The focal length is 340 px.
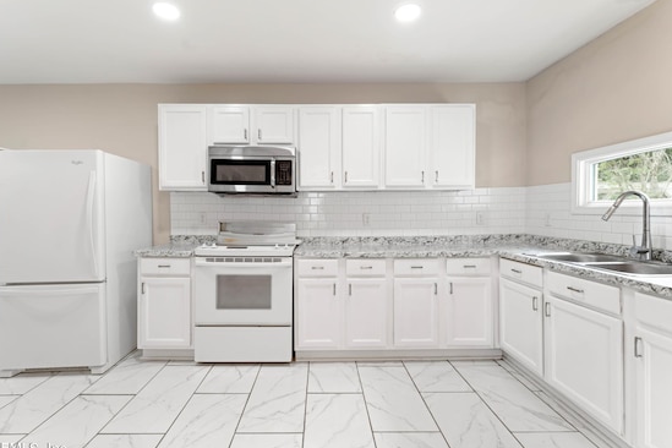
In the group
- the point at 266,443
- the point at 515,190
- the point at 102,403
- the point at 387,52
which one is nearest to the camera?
the point at 266,443

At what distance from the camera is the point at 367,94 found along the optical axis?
3420 millimetres

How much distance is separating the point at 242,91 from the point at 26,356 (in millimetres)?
2880

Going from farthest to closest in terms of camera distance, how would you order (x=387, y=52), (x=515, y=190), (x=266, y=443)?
(x=515, y=190)
(x=387, y=52)
(x=266, y=443)

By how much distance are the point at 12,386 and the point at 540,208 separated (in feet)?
15.1

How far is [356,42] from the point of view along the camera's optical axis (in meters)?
2.56

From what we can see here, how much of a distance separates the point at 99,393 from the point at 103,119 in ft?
8.39

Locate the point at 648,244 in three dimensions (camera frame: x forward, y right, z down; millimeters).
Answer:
(2170, 1915, 118)

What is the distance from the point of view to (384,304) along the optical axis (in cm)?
289

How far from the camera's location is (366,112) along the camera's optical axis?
309 cm

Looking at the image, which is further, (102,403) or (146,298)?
(146,298)

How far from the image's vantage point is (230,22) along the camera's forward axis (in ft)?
7.43

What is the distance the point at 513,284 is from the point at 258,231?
227 cm

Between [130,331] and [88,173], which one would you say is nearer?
[88,173]

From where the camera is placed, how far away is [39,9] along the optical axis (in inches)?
81.6

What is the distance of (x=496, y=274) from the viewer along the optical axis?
2904mm

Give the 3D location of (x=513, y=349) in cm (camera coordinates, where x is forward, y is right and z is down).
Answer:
(269, 135, 95)

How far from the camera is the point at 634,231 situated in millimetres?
2372

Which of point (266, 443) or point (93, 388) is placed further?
point (93, 388)

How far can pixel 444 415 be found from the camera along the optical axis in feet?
7.08

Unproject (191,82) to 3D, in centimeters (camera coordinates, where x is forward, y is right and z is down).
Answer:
(331, -147, -144)

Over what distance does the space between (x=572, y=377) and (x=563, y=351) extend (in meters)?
0.14

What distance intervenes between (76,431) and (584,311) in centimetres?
298
